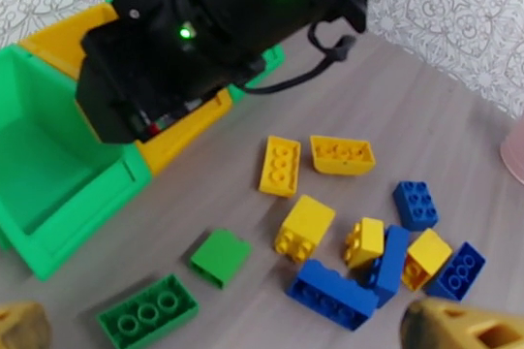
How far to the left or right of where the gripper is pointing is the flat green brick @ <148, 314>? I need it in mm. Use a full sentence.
The lateral move that lines the hand up with the flat green brick @ <148, 314> is 48mm left.

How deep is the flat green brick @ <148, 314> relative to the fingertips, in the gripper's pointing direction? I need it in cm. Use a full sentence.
The remaining forward travel before the fingers are even with the flat green brick @ <148, 314> is 11.1cm.

